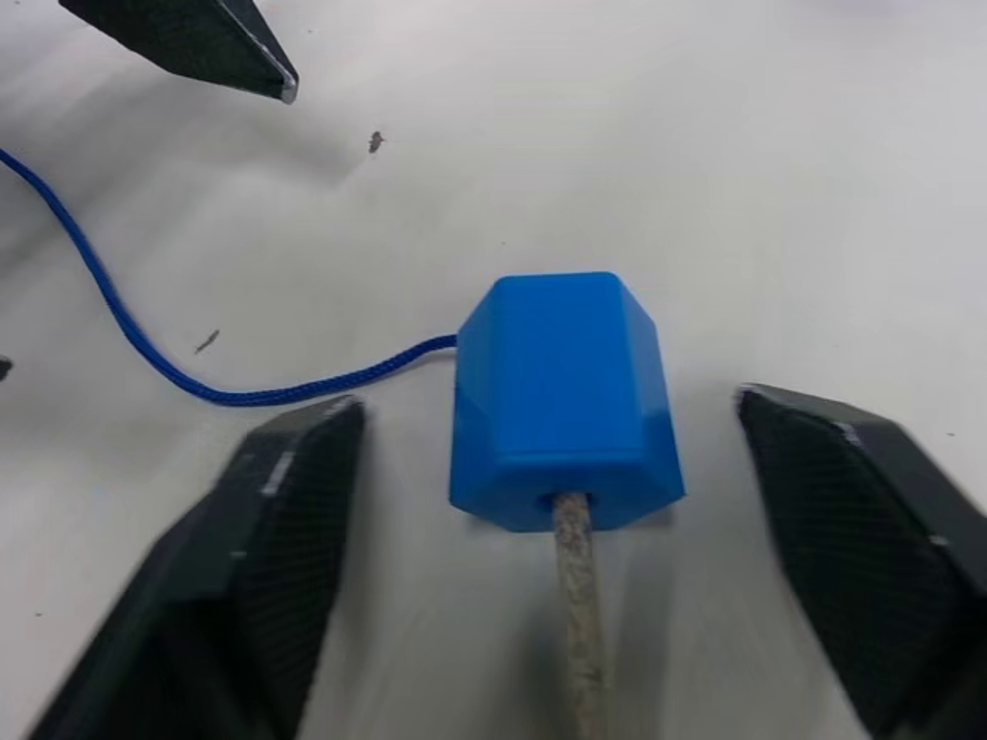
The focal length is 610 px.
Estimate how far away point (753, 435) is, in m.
0.096
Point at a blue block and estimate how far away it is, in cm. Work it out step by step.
Position in the image: (560, 378)
Endpoints: (455, 406), (667, 397)
Size in pixels = sqrt((667 - 455)^2 + (406 - 397)^2) = 212 px
Physical size ≈ 3.2 cm
Depth = focal length * physical size / size in pixels = 610 * 3.2 / 212 = 9.2 cm
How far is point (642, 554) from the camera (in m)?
0.094
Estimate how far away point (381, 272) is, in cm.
12.5
